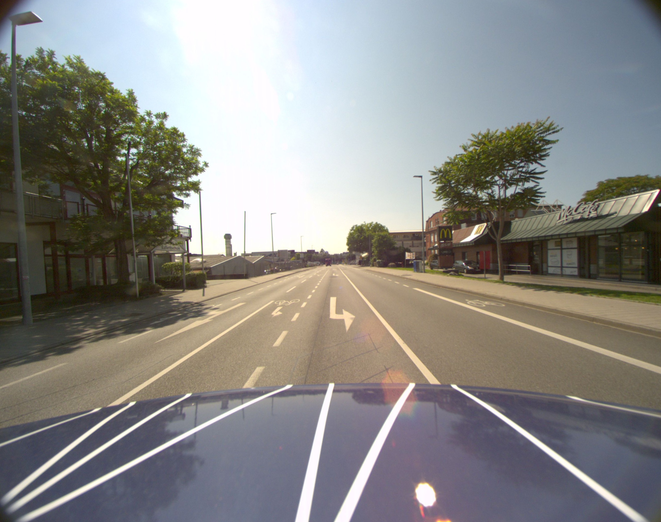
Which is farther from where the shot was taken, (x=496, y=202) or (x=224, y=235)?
(x=224, y=235)

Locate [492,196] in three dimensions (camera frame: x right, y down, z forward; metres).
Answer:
(8.67, -3.44, 12.74)

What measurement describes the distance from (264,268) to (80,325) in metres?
24.2

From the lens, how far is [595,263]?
16.6 metres

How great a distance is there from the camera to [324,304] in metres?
8.95

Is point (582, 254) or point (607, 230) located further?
point (582, 254)

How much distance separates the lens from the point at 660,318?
5.45m

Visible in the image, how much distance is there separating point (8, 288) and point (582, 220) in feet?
112

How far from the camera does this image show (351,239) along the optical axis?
61809 millimetres

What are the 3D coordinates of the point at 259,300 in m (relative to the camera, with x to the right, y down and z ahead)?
(-3.39, 1.93, 11.39)

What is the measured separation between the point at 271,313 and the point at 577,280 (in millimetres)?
21101

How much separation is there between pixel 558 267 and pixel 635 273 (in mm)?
4730

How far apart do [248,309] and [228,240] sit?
43.0m

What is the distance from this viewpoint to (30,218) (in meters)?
10.8

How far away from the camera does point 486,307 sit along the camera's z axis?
799cm

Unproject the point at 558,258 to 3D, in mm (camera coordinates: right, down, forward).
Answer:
(18279, -165, 18981)

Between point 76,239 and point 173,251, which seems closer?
point 76,239

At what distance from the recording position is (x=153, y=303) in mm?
11327

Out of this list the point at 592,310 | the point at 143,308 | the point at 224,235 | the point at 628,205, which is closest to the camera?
the point at 592,310

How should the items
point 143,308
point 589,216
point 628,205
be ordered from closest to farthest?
point 143,308
point 628,205
point 589,216

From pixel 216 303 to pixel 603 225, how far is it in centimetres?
2324

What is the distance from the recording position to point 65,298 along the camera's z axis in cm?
1294

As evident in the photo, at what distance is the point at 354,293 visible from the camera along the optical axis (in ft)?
38.1
